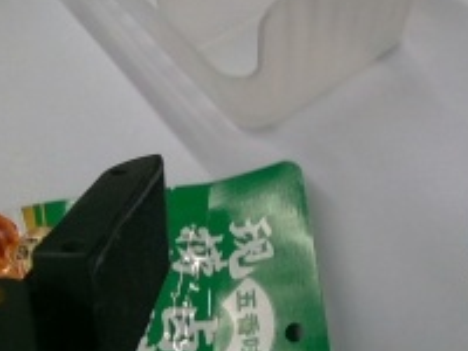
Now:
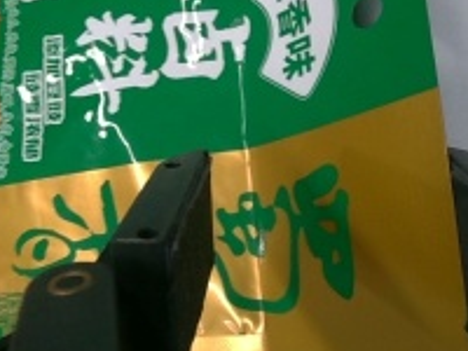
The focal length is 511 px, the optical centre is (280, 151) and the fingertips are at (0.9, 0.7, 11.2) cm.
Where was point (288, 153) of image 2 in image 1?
out of view
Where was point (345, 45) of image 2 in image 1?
[279, 349]
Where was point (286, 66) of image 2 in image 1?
out of view
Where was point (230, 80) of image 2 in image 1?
out of view
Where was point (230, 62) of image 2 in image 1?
[202, 343]
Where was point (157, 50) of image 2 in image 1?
[157, 331]
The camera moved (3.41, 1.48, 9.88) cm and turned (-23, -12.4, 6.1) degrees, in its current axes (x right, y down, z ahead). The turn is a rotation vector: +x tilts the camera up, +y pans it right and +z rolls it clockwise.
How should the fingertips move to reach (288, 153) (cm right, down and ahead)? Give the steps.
Same point in image 1: out of view, so can't triangulate
Depth ~ 12.1 cm
Right of the camera = (x - centre x) * depth / focal length = (288 - 280) * 12.1 / 511 = 0.2 cm
Down from the camera = (y - centre y) * depth / focal length = (153 - 151) * 12.1 / 511 = 0.0 cm
Offset = (right, down, depth) - fingertips = (0.2, 0.0, 12.1) - (0.9, 0.7, 11.2) = (-0.7, -0.7, 0.9) cm
If I closed now, would that point be between the fingertips? maybe
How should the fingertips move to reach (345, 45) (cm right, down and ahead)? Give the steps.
Same point in image 1: (279, 349)
Lens distortion: small
Corrected for the turn = (279, 349) rotated by (23, 12.4, -6.1) degrees = (398, 130)
Parallax in y = 130 - 45 = 85 px
Pixels from centre = 130 - 151 = -21 px
Depth = (focal length * move down - pixels from centre * move ahead) / parallax = (511 * 1.48 - (-21) * 9.88) / 85 = (756.28 - (-207.48)) / 85 = 963.76 / 85 = 11.3 cm
Right of the camera = (x - centre x) * depth / focal length = (345 - 280) * 11.3 / 511 = 1.4 cm
Down from the camera = (y - centre y) * depth / focal length = (45 - 151) * 11.3 / 511 = -2.3 cm
Offset = (right, down, depth) - fingertips = (1.4, -2.3, 11.3) - (0.9, 0.7, 11.2) = (0.5, -3.0, 0.1) cm
If I closed now, would that point be between the fingertips? no
